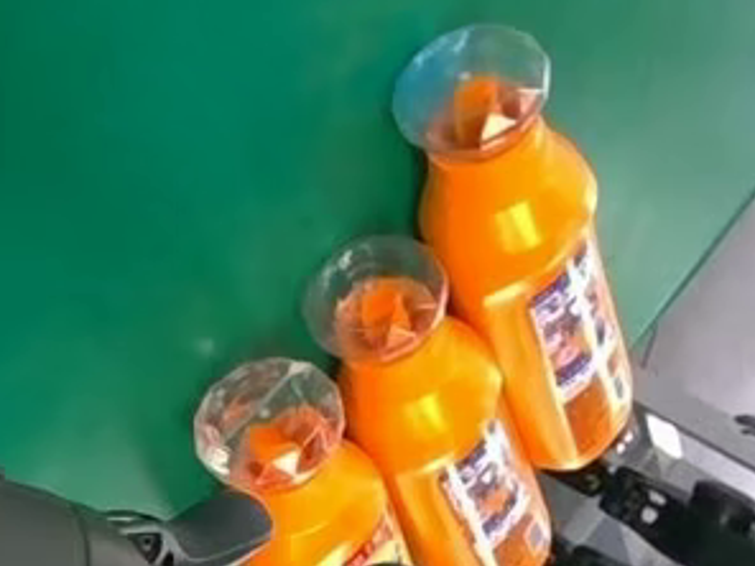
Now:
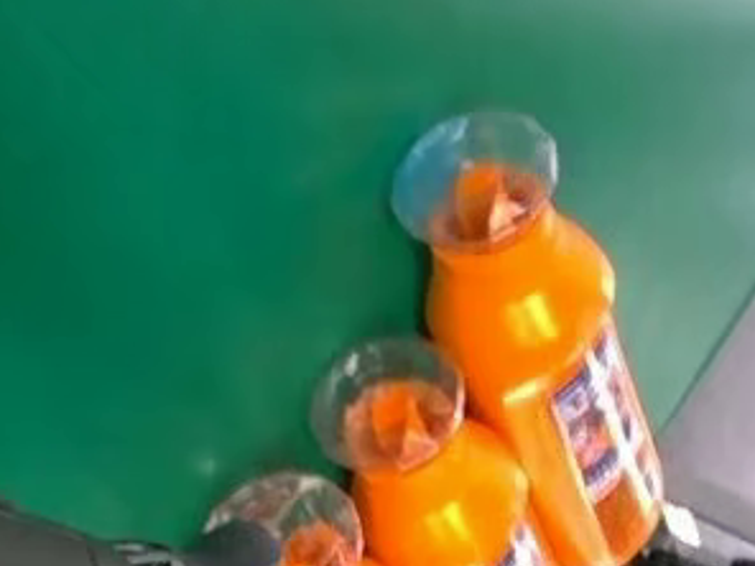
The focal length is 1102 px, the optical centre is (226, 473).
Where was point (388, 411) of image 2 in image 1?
[376, 306]
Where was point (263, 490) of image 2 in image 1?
[256, 372]
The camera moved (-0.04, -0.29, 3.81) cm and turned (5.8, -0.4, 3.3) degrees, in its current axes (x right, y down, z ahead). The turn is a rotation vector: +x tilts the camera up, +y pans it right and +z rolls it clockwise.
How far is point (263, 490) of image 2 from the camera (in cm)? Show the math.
Same point in image 1: (256, 372)
Lens distortion: small
With the camera's turn undone = (256, 372) rotated by (-5.8, 0.4, -3.3) degrees = (261, 482)
Parallax in y = 482 - 490 = -8 px, too small to triangulate
Depth by eye ~ 48.0 cm
